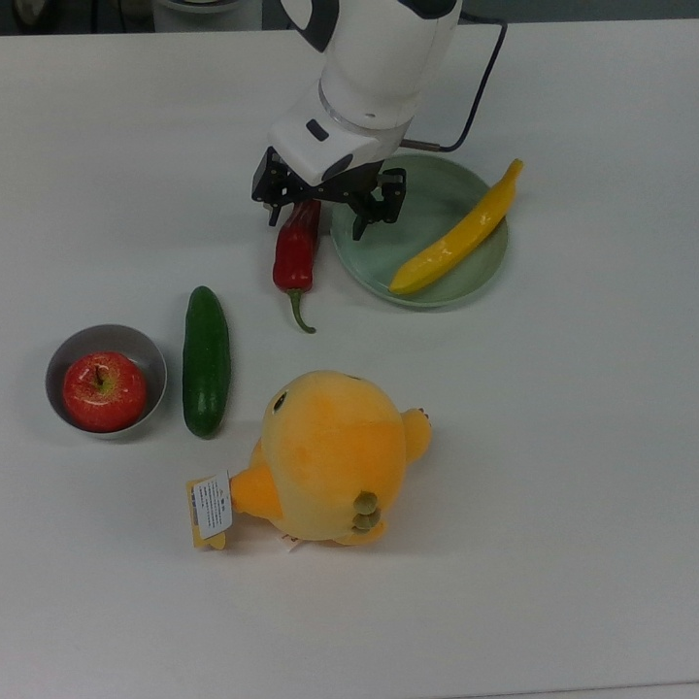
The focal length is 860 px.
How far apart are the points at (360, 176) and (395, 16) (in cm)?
19.0
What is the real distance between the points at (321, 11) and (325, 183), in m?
0.172
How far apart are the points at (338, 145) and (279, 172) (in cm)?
11.9
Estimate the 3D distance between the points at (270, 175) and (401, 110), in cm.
16.9
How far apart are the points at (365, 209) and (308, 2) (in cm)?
24.2
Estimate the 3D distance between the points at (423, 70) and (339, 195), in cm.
21.1
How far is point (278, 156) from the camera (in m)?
0.835
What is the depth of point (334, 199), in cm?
87.0
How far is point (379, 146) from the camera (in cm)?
74.6
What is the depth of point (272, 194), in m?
0.877
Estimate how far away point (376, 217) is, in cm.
89.5
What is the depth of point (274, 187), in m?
0.881
